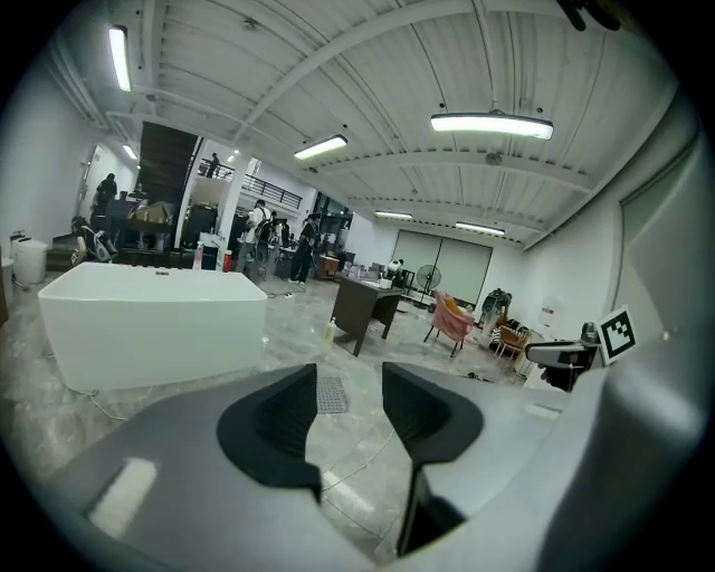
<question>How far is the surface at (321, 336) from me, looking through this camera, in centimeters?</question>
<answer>roughly 192.0 centimeters</answer>
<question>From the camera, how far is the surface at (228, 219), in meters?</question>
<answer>roughly 2.774 meters</answer>
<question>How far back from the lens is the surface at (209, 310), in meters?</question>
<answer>roughly 0.795 meters</answer>
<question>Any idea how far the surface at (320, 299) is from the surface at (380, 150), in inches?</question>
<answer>roughly 117.0 inches</answer>
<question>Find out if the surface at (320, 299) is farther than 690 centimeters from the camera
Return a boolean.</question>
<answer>false</answer>
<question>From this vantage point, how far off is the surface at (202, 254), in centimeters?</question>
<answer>roughly 232.5 centimeters</answer>
